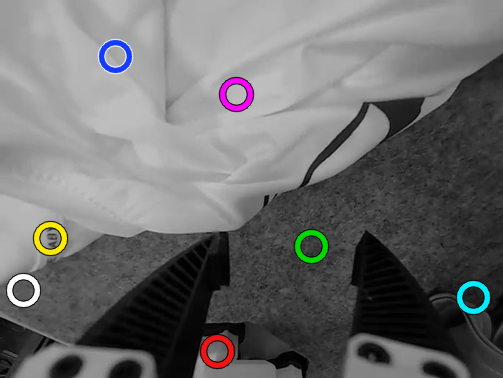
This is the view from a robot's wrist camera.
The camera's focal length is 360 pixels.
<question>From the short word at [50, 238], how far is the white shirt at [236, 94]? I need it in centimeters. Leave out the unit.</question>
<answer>8.8</answer>
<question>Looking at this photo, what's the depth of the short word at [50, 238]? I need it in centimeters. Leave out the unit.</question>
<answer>13.6</answer>
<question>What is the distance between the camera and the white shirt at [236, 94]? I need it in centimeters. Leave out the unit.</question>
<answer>11.6</answer>
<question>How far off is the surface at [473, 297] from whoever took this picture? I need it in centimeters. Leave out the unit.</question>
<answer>19.3</answer>
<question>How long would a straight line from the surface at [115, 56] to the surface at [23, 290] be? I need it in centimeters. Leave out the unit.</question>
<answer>15.8</answer>
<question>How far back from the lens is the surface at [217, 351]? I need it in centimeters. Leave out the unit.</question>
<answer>20.8</answer>
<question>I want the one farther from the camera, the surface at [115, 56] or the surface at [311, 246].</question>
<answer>surface at [311, 246]</answer>
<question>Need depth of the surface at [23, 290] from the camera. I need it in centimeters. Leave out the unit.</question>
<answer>20.1</answer>
